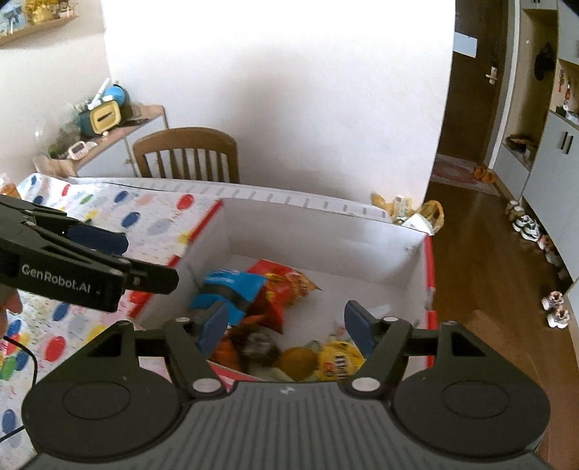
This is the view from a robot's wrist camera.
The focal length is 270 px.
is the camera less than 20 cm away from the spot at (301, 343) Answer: no
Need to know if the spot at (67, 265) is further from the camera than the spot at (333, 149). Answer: no
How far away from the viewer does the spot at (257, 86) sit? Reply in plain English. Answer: Measured from the camera, the spot at (257, 86) is 99.6 cm away.
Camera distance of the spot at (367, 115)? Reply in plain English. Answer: The estimated depth of the spot at (367, 115) from the camera is 98.0 cm.
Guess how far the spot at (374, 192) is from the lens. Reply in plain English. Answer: From the lens, the spot at (374, 192) is about 121.4 cm away.
